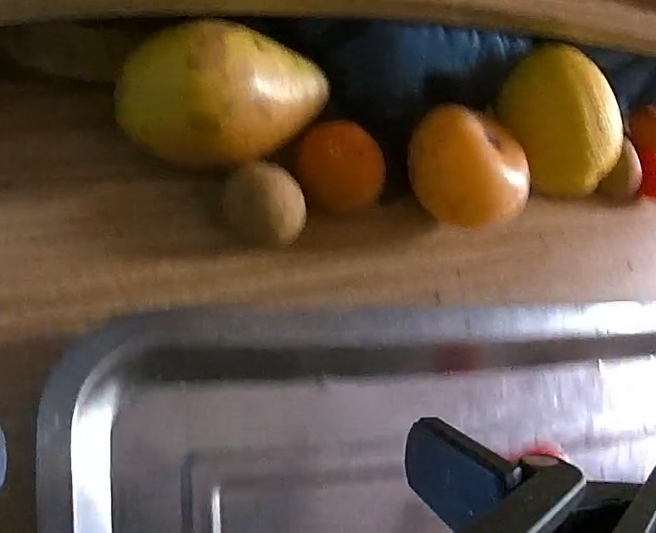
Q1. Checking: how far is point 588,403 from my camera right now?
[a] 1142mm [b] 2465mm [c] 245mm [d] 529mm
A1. c

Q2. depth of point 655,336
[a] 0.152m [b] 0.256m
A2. b

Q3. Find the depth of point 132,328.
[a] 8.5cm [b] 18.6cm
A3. b

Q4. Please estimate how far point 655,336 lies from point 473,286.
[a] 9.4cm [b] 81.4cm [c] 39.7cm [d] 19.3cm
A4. a

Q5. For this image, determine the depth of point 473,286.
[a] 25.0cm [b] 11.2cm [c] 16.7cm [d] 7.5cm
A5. a

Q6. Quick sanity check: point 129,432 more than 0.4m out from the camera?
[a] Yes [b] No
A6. b

